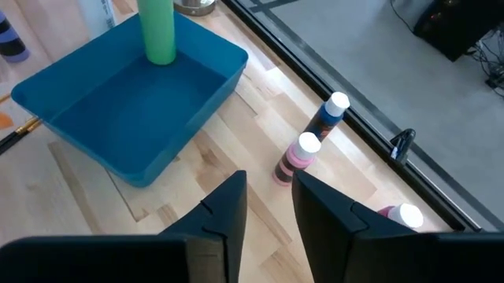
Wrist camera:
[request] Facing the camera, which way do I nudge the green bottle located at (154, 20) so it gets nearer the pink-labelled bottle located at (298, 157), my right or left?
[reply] Left
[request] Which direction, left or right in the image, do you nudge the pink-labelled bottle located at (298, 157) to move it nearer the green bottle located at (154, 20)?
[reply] Left
